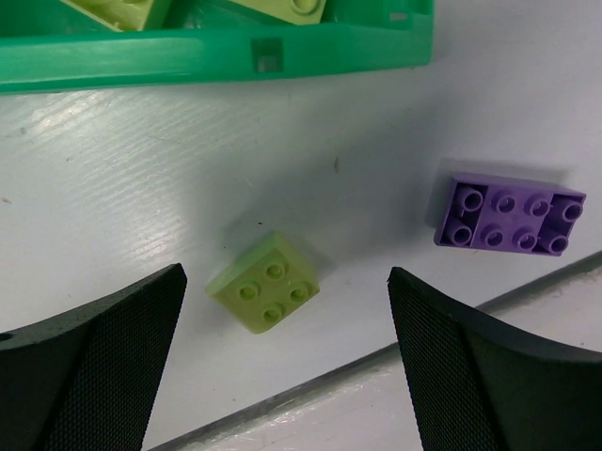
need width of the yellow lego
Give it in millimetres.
43 mm.
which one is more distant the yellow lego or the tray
The yellow lego.
